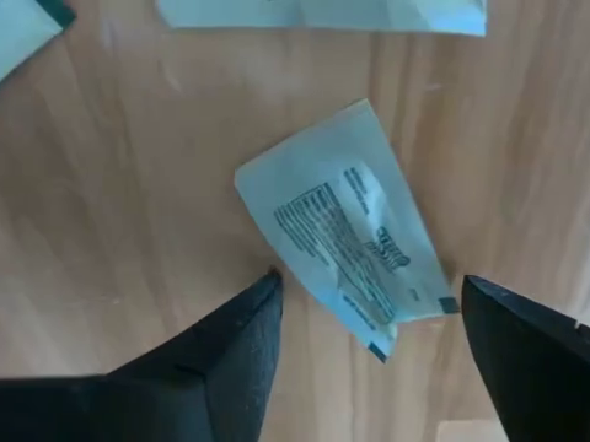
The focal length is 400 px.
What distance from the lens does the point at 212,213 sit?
10.0 centimetres

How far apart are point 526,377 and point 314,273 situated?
5.4cm

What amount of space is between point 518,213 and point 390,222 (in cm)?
3.2

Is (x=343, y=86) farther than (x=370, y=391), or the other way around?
(x=370, y=391)

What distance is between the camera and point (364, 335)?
115mm

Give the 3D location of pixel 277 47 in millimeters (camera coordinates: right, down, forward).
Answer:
(-3, -34, 80)

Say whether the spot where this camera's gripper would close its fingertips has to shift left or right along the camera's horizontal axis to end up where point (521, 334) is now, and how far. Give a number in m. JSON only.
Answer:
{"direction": "right", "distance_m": 0.021}

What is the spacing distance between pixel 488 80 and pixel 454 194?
0.087 feet

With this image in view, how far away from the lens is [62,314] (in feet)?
0.391

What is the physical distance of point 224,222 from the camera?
101mm

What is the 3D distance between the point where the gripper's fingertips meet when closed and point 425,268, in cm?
1.4

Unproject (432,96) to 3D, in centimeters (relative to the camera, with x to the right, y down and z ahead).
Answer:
(2.9, -2.6, 8.2)

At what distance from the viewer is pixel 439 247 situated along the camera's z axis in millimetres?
101

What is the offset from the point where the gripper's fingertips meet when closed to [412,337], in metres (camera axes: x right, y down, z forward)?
(0.012, 0.016, 0.010)

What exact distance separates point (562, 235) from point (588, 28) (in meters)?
0.049

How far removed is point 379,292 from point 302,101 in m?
0.055

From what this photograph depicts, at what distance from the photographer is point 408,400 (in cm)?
13.1

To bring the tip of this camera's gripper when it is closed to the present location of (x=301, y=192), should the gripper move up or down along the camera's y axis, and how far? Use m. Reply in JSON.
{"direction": "up", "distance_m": 0.026}

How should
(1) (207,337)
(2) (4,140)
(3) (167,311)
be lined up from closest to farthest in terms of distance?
1. (1) (207,337)
2. (2) (4,140)
3. (3) (167,311)

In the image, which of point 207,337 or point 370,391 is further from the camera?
point 370,391

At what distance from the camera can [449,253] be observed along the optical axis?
0.332 ft

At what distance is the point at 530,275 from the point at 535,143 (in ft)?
0.126

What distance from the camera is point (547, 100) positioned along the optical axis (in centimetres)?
8.0

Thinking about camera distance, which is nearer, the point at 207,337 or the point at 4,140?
the point at 207,337

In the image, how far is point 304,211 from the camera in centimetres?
9.7

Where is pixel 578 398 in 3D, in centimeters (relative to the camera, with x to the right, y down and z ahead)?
(4.5, 2.8, 5.8)

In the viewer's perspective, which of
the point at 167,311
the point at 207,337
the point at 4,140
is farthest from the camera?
the point at 167,311
